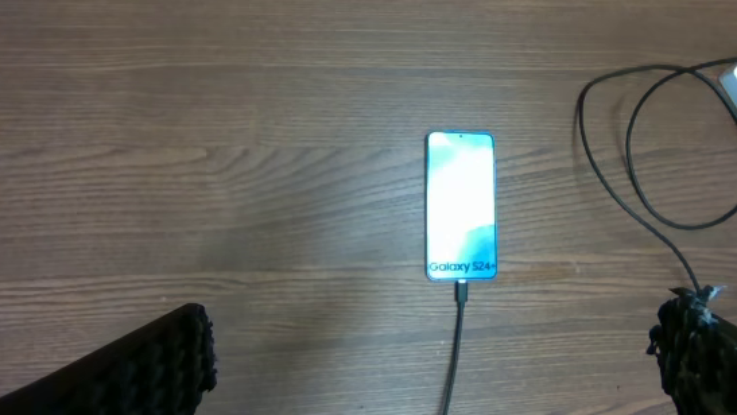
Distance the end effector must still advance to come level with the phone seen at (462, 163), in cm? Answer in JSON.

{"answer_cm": 36.2}

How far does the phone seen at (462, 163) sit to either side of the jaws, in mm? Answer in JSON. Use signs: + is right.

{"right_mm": 43}

